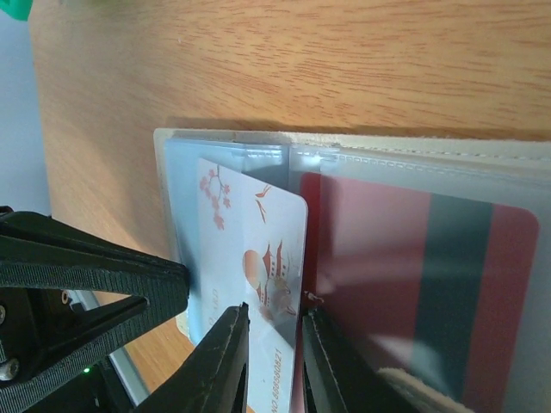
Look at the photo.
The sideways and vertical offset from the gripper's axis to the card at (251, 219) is 7 mm left and 23 mm up.
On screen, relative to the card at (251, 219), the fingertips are lower.
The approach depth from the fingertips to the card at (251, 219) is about 19 mm.
